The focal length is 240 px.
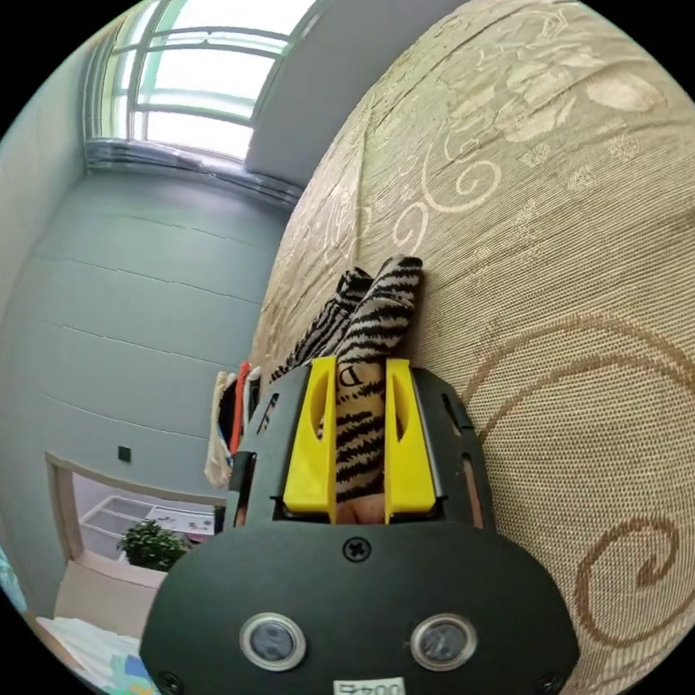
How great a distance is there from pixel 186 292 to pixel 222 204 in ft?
3.857

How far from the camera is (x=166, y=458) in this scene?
150.6 centimetres

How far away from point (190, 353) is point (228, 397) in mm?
1311

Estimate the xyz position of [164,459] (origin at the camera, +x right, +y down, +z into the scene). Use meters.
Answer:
(-1.551, 0.880, 1.493)

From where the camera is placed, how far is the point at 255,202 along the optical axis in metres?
2.496

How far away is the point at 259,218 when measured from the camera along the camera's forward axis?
2487 millimetres

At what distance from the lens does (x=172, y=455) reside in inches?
60.60

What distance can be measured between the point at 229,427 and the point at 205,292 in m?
1.723

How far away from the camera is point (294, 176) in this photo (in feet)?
7.288

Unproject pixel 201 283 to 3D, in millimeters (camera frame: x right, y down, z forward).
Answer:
(-1409, -631, 2022)

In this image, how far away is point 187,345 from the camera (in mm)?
1837

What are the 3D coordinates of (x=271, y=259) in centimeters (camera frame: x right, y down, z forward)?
(-83.5, -96.4, 243.3)

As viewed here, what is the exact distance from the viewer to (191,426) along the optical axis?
5.533 ft

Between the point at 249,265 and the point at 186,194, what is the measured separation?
125.5 cm

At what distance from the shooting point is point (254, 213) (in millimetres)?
2463

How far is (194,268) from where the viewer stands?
2014mm
